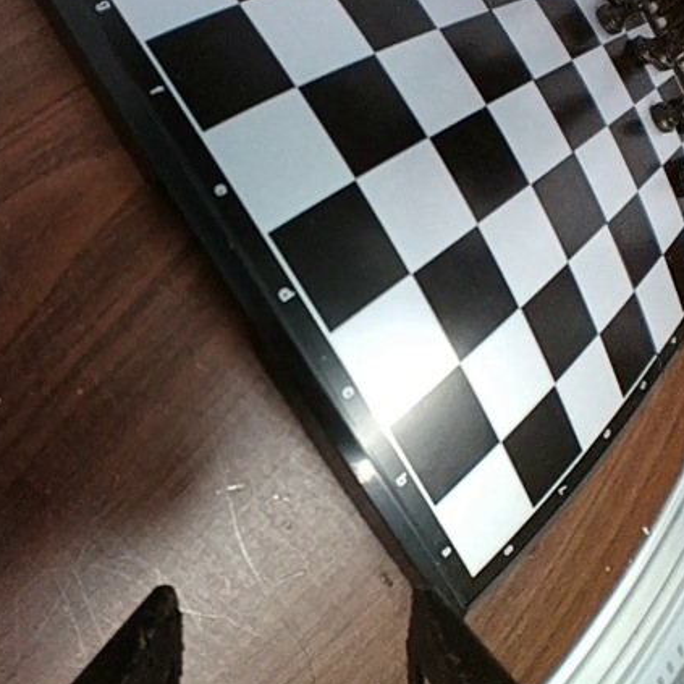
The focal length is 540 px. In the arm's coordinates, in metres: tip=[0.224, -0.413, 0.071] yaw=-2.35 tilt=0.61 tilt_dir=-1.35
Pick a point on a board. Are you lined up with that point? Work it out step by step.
Board: at (393, 122)
Where the gripper would land if lowered straight down: (224, 532)
Gap right in the image ≈ 0.044 m
Gap up in the image ≈ 0.121 m
Image right, in the arm's axes = (cos(yaw), sin(yaw)) = (cos(-2.35), sin(-2.35)) = (-0.703, -0.711)
Image up, in the arm's axes = (-sin(yaw), cos(yaw)) = (0.711, -0.703)
Move = gap right × image right + gap up × image up = 0.044 × (-0.703, -0.711) + 0.121 × (0.711, -0.703) = (0.055, -0.116) m
New position = tip + move = (0.224, -0.413) + (0.055, -0.116) = (0.279, -0.529) m
Length of the move = √(0.055² + (-0.116)²) = 0.128 m
Lined up (within 0.02 m)? 0.128 ≥ 0.02, so no
